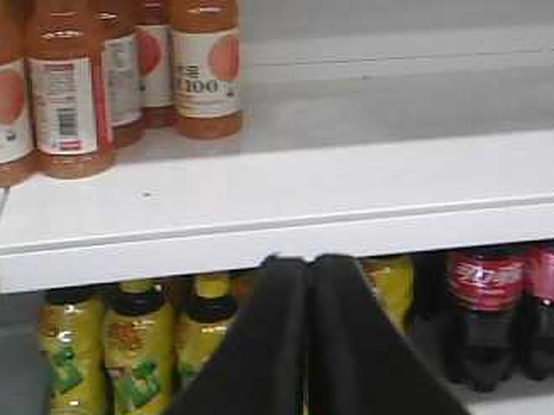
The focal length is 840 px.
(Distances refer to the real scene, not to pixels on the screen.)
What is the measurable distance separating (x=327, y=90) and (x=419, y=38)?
136 millimetres

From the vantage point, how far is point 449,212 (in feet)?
2.170

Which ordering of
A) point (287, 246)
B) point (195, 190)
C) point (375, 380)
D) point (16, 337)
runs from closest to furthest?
point (375, 380) < point (287, 246) < point (195, 190) < point (16, 337)

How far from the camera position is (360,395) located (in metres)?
0.083

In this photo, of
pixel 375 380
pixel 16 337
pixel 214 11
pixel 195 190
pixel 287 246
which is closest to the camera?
pixel 375 380

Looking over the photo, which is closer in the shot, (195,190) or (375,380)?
(375,380)

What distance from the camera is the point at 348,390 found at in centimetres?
8.5

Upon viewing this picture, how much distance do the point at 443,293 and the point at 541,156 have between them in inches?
9.85

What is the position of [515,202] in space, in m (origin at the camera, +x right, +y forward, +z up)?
(0.191, 0.672, 0.004)

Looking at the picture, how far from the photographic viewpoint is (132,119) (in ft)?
2.569

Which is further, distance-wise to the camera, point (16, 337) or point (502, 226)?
point (16, 337)

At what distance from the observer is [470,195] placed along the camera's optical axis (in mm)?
683

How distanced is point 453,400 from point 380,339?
1.4 centimetres

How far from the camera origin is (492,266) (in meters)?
0.855

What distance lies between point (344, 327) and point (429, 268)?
86.3 centimetres

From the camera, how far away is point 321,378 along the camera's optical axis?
0.098 m

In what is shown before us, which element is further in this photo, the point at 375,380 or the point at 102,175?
the point at 102,175

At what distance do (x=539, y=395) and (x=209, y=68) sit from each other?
0.499m

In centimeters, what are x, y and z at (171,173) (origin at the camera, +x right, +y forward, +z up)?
(-9.0, 72.7, 2.9)

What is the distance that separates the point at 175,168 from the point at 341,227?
172mm

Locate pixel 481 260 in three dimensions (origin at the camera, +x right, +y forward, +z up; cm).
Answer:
(20.7, 85.5, -5.3)

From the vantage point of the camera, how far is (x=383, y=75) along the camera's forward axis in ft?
3.173

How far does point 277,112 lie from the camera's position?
85.7cm
